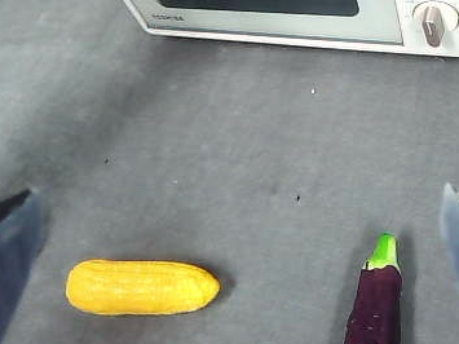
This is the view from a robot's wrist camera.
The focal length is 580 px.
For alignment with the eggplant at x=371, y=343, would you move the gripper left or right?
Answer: right
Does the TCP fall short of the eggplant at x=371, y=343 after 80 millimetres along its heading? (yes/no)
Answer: yes
